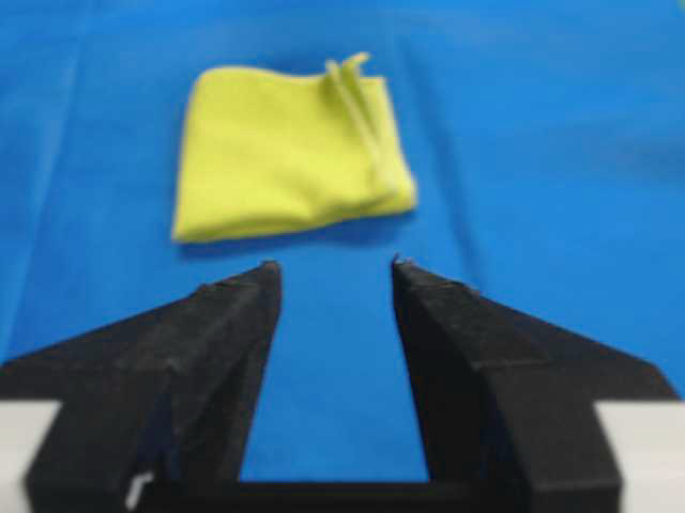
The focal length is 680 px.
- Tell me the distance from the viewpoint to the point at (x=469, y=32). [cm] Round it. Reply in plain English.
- The range from the camera to the point at (x=469, y=32) is 55 cm.
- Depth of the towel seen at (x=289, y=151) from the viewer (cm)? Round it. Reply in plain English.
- The estimated depth of the towel seen at (x=289, y=151) from the camera is 46 cm.
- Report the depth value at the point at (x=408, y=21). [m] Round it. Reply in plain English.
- In camera coordinates, the point at (x=408, y=21) has a depth of 0.57 m.
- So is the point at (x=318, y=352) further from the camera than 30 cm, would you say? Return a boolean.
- True
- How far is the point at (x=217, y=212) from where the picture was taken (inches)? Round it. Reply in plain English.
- The distance between the lens and the point at (x=217, y=212) is 17 in.
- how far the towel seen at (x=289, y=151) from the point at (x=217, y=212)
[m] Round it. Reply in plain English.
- The vector from the towel seen at (x=289, y=151) to the point at (x=217, y=212) has a length of 0.07 m.
